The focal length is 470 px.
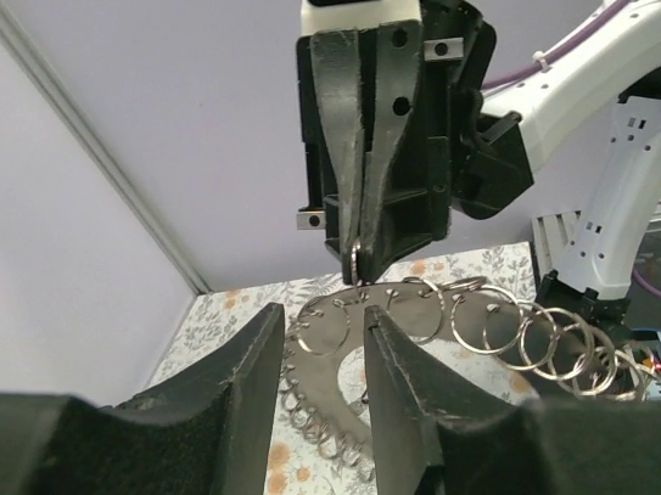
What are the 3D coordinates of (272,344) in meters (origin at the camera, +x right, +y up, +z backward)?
(-0.015, -0.024, -0.118)

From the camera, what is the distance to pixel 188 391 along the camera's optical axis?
0.262ft

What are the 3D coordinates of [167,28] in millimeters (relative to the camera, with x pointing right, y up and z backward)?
(-256, 344, -742)

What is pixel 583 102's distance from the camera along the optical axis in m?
0.359

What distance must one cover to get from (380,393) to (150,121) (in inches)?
34.09

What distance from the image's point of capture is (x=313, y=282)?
0.943 meters

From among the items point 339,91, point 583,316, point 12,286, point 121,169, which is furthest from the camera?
point 121,169

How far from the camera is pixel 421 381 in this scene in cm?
8.6

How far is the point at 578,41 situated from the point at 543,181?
1.485 ft

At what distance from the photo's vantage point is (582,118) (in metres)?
0.364

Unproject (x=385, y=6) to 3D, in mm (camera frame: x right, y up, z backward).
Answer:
(26, 113, -222)

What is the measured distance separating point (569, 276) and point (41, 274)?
30.78 inches

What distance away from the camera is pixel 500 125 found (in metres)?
0.334

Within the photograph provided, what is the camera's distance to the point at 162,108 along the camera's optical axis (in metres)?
0.837

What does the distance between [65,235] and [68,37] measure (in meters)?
0.333

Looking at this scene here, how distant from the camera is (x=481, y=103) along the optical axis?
315 mm

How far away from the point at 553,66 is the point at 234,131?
1.938ft

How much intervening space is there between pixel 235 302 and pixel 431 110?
32.56 inches

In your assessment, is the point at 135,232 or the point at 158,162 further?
the point at 135,232

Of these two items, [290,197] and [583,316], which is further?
[290,197]

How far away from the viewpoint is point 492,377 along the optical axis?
2.050ft

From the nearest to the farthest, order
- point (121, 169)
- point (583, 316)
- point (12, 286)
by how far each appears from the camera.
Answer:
point (583, 316) → point (12, 286) → point (121, 169)

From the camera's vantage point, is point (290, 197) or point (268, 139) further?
point (290, 197)
